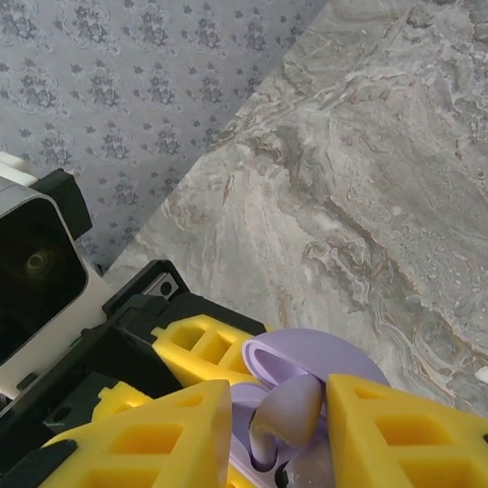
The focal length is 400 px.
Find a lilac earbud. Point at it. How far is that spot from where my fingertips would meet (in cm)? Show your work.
Where the fingertips would meet: pixel (278, 394), depth ≈ 9.3 cm
Lilac earbud: pixel (287, 416), depth ≈ 8.5 cm
Forward = object depth - fingertip depth = 8.5 - 9.3 = -0.8 cm
Right of the fingertips ≈ 0.2 cm
Down from the fingertips ≈ 0.2 cm
Straight-line distance = √(forward² + right² + down²) = √((-0.8)² + 0.2² + 0.2²) = 0.8 cm
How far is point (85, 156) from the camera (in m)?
0.62
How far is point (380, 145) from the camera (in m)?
0.46
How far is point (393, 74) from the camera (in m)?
0.49
